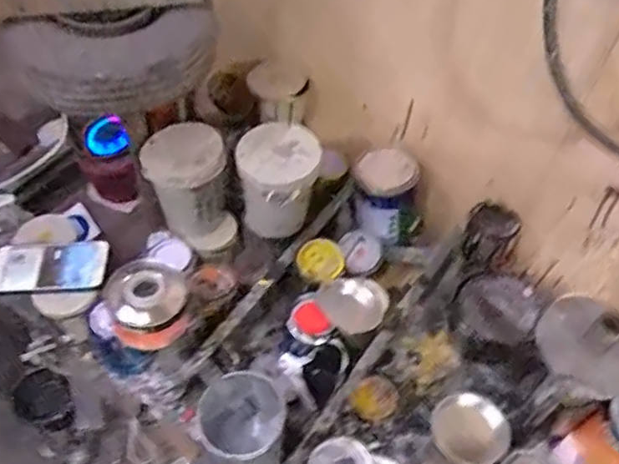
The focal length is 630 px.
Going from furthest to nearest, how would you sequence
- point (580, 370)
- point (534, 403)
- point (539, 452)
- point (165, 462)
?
point (165, 462)
point (539, 452)
point (534, 403)
point (580, 370)

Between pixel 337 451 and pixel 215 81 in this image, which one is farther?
pixel 215 81

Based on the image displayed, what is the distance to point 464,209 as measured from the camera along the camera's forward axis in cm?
100.0

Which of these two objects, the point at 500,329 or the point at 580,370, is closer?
the point at 580,370

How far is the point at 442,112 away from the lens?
943 millimetres

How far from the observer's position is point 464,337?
92.2 centimetres

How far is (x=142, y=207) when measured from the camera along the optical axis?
3.441 feet

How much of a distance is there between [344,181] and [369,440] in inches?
17.02

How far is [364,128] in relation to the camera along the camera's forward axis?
1.093m

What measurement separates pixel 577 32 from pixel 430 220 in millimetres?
391

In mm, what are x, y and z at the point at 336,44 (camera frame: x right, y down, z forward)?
(42, -293, 995)

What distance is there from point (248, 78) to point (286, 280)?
35.6 centimetres

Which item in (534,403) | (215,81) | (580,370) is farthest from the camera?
(215,81)

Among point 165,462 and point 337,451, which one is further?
point 165,462

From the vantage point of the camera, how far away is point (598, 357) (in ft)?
2.046

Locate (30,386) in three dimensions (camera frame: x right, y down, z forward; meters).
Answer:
(-0.610, 0.339, 1.367)

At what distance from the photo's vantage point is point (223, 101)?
1.096 meters

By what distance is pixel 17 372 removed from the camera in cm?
136.7

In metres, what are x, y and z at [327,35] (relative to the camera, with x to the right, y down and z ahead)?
(0.029, -0.305, 0.988)

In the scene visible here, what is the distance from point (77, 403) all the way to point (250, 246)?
681mm

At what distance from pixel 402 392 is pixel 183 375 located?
12.34 inches

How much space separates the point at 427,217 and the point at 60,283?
1.846ft

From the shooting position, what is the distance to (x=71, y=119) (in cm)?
92.3
